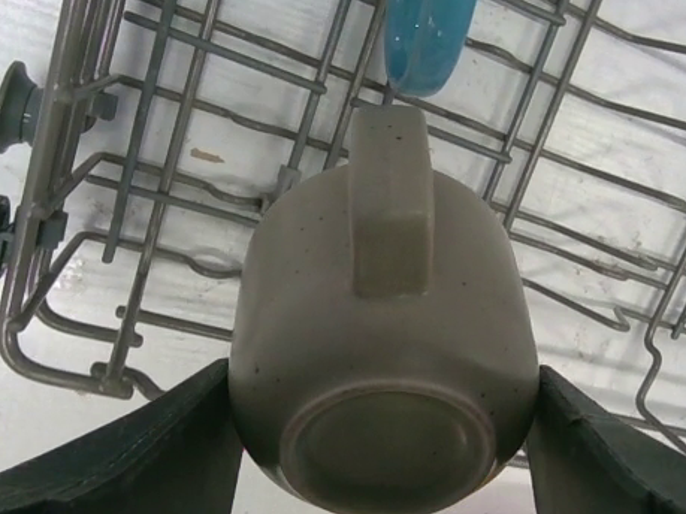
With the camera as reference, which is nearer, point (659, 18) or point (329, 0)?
point (329, 0)

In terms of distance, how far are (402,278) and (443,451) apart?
3.5 cm

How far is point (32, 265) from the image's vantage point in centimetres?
17.2

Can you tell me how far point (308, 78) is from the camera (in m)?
0.256

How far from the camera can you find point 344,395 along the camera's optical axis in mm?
109

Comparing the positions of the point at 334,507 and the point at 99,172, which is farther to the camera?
the point at 99,172

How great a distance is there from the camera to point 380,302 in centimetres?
11.1

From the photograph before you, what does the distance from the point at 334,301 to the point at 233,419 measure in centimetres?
3.5

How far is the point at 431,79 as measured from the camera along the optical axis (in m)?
0.204

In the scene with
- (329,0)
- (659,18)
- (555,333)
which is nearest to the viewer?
(329,0)

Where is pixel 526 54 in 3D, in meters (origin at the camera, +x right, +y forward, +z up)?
(0.077, 0.267, 0.084)

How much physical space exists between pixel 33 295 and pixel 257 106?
111 millimetres

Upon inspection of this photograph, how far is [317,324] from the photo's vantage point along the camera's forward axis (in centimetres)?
11.2

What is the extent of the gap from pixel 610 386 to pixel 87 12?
11.57 inches

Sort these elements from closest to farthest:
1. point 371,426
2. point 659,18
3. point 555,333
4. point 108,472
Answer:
point 108,472 < point 371,426 < point 659,18 < point 555,333

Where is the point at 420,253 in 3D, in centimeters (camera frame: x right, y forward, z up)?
(1.3, 10.7, 0.1)

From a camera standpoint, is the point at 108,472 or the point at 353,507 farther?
the point at 353,507

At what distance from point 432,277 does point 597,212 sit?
21.2 cm

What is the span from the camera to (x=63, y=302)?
265 mm

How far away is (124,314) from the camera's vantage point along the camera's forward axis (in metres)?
0.269

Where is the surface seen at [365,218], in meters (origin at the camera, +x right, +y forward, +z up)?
(0.004, 0.104, 0.006)

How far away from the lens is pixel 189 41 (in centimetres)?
23.6

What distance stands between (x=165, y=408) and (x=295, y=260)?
0.035m
